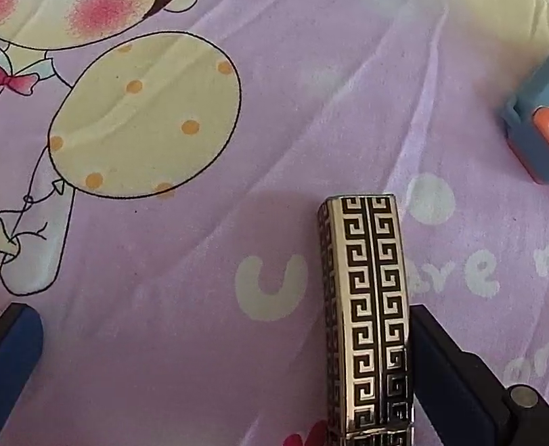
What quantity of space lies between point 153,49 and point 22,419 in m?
0.130

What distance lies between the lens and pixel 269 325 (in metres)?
0.115

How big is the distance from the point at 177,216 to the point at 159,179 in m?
0.013

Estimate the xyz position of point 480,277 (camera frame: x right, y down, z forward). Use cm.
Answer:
(7.1, 1.9, 12.9)

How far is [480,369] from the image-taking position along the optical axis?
8.4cm

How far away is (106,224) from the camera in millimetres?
116

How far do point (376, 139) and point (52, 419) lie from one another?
0.438ft

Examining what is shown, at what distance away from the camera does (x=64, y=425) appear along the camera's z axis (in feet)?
0.313

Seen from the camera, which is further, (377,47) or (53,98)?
(377,47)

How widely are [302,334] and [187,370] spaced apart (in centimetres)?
3.3

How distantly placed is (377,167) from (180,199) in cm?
6.4

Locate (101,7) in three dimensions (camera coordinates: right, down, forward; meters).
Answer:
(-0.065, -0.084, 0.136)

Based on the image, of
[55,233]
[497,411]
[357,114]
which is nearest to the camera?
[497,411]

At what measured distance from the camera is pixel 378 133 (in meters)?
0.137

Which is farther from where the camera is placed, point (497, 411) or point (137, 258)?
point (137, 258)

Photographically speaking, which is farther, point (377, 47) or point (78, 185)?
point (377, 47)

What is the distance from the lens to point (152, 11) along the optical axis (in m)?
0.138

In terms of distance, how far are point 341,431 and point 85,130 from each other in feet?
0.391

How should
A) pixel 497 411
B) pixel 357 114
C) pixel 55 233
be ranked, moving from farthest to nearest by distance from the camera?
pixel 357 114, pixel 55 233, pixel 497 411

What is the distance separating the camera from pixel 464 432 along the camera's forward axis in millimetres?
77

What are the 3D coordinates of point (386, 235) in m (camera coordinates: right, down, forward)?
(0.031, 0.004, 0.112)

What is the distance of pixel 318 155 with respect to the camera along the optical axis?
13.2 centimetres

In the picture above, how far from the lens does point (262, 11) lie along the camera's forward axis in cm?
14.4
